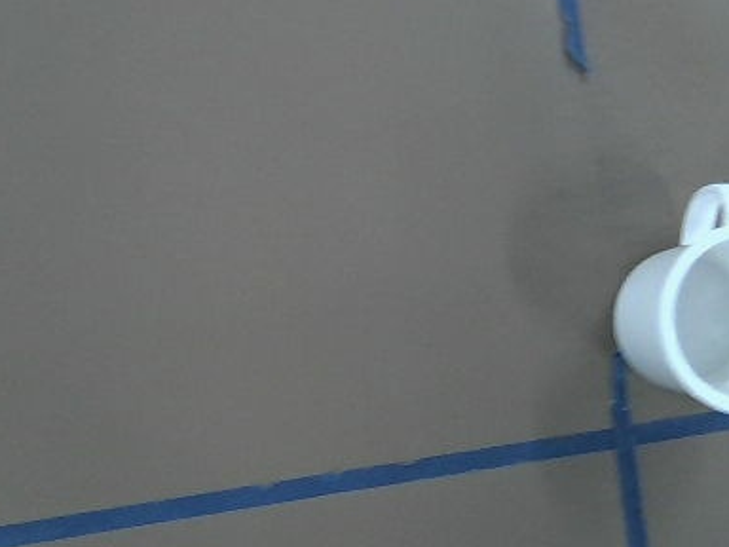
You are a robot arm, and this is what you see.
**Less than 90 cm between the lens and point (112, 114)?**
Yes.

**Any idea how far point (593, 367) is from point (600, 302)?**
3.1 cm.

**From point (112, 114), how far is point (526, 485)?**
25.4 cm.

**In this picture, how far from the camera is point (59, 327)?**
39.7 cm.

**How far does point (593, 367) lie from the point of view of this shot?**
41.2 cm.

